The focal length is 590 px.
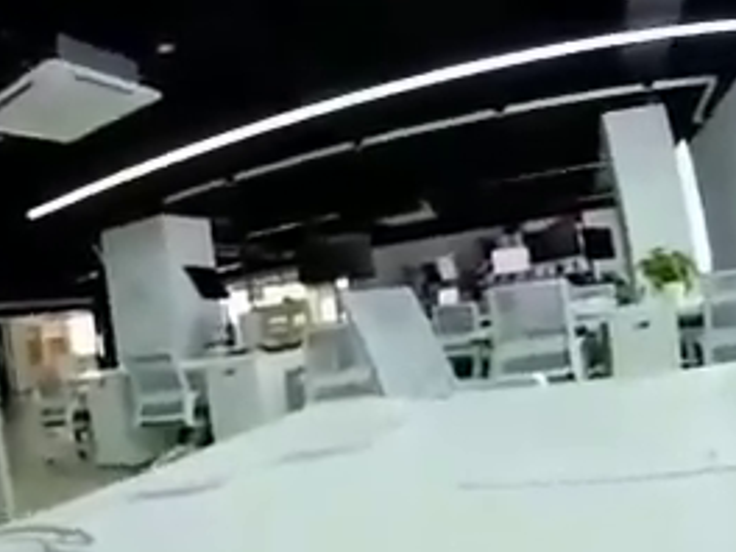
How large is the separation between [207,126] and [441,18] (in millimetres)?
1964

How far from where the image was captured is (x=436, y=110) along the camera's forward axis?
196.92 inches

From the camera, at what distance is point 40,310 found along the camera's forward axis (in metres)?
4.38

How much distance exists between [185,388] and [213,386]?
240 millimetres

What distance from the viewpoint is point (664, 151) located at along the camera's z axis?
5.11 meters

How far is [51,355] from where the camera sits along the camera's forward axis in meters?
4.38

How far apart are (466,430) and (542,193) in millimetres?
5043

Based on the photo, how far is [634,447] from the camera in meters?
0.59

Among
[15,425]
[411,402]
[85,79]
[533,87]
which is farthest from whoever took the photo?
[533,87]

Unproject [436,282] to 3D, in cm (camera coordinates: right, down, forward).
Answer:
(63.7, 5.6, 544.6)

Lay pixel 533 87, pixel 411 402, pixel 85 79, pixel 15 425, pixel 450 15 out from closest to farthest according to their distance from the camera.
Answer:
pixel 411 402 → pixel 85 79 → pixel 450 15 → pixel 15 425 → pixel 533 87

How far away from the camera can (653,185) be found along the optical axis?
5137 millimetres

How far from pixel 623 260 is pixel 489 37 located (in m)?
2.74

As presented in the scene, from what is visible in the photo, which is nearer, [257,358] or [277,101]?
[257,358]

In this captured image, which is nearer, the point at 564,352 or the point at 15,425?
the point at 564,352

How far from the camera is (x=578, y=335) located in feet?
10.36

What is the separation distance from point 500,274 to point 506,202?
2.366 feet

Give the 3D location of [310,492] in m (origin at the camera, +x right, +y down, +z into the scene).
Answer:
(-0.055, 0.228, 0.594)

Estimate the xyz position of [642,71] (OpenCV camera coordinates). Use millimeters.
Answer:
(2619, -1881, 4774)

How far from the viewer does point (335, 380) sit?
369.4 cm

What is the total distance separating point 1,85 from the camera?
2741 mm

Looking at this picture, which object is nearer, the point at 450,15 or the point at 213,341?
the point at 450,15

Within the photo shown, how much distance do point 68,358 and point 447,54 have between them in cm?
387.8
